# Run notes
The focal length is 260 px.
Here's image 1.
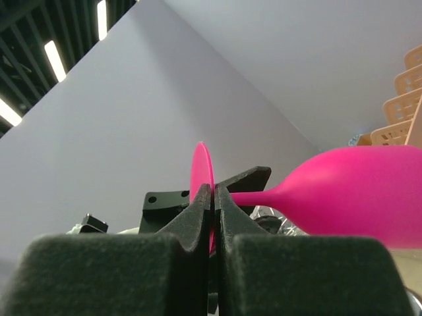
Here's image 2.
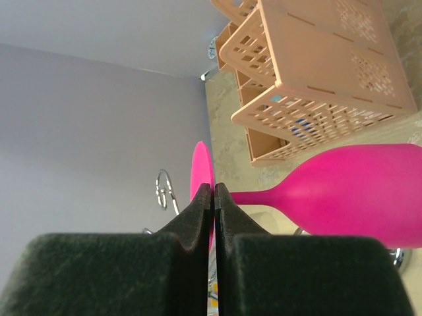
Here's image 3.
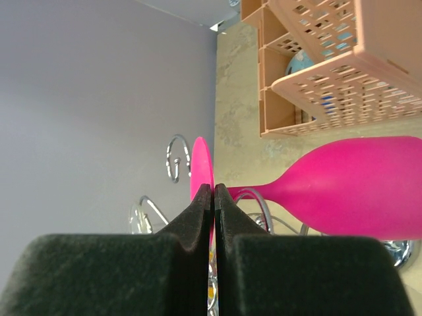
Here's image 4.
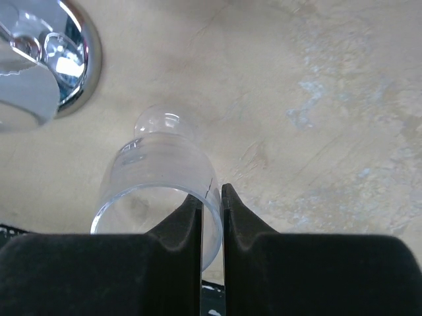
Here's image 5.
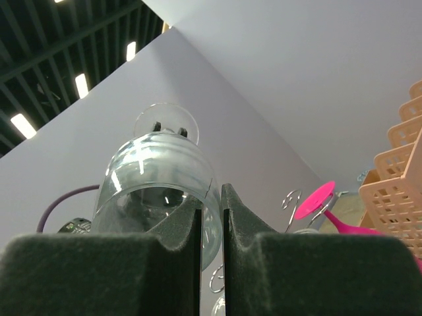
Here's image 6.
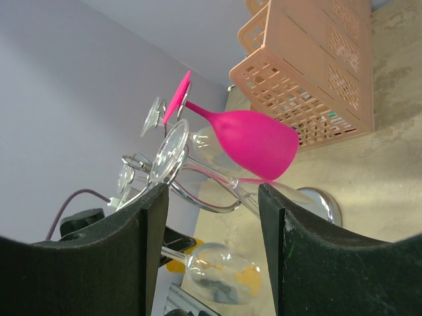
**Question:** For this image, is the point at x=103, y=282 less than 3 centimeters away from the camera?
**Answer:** no

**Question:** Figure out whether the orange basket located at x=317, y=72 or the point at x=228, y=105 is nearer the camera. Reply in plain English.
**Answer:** The orange basket located at x=317, y=72.

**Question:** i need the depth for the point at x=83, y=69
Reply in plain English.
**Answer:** It's about 75.7 centimeters away.

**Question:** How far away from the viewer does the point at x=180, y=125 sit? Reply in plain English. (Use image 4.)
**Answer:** Its depth is about 31.7 centimeters.

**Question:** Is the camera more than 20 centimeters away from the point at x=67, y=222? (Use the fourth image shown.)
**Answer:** yes

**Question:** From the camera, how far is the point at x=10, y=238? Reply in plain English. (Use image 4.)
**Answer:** 34.2 centimeters.

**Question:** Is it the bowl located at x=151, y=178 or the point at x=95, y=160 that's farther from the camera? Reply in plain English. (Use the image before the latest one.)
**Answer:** I'd go with the point at x=95, y=160.

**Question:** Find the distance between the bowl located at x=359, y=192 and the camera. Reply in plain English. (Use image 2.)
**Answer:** Maybe 15.9 centimeters.

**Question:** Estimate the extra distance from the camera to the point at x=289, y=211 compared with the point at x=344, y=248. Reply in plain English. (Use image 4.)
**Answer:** The point at x=289, y=211 is 30.2 centimeters farther back.

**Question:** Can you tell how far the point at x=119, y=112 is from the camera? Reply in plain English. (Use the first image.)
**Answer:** Estimated at 82.7 centimeters.

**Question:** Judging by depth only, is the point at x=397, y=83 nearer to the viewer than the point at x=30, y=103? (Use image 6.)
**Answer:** yes

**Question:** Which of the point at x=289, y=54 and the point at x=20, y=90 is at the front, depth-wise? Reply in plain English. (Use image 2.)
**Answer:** I'd say the point at x=289, y=54.

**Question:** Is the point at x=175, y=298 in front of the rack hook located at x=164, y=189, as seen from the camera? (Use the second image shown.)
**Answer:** yes

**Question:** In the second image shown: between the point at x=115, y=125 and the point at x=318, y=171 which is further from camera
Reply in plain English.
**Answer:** I think the point at x=115, y=125.

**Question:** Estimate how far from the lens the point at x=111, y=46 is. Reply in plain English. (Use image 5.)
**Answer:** Depth: 268.1 centimeters.

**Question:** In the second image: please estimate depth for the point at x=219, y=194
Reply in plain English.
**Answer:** Close to 12.3 centimeters.

